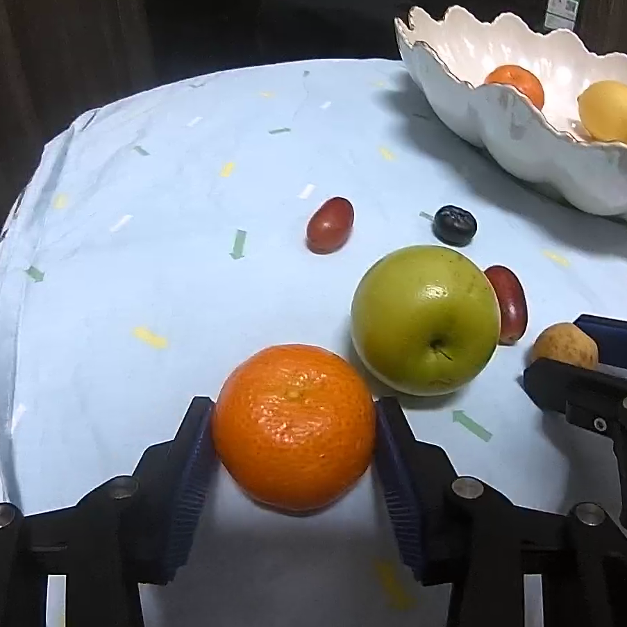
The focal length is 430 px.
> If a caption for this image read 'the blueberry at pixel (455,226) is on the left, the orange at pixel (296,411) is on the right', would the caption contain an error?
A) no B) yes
B) yes
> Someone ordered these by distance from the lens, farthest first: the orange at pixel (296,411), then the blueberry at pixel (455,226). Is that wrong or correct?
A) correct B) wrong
B) wrong
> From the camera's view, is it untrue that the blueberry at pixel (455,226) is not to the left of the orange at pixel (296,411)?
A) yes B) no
B) no
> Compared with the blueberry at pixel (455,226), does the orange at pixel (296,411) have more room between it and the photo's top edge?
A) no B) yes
B) yes
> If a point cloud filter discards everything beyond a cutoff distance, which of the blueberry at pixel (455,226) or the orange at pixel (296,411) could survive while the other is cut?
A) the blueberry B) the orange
B) the orange
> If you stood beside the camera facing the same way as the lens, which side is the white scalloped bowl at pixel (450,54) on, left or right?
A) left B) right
B) right
